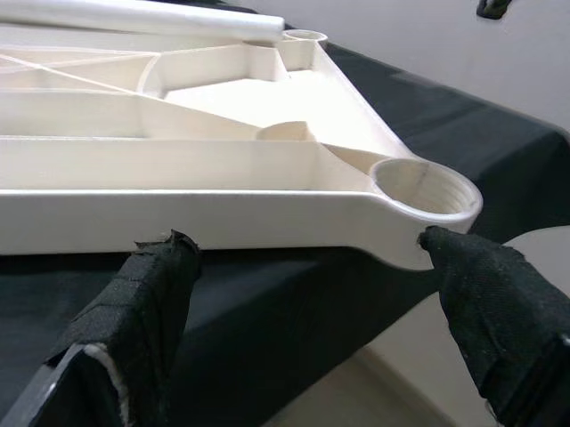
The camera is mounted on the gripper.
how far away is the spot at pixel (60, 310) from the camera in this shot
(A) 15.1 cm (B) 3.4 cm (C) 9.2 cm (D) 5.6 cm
(A) 15.1 cm
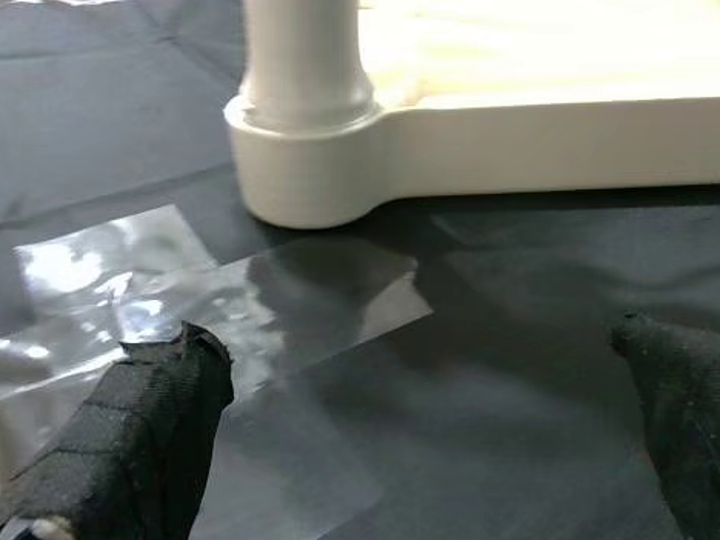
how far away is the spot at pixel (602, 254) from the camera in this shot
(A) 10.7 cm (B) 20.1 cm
(B) 20.1 cm
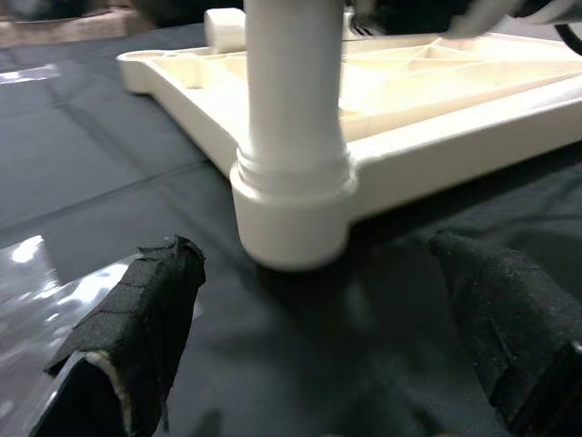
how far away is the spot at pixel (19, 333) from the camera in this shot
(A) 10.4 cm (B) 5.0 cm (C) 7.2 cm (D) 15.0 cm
(D) 15.0 cm
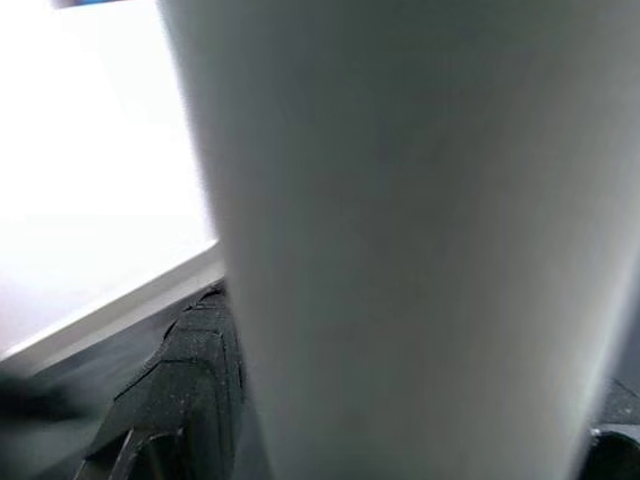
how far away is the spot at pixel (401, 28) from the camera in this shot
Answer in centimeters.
3.1 cm
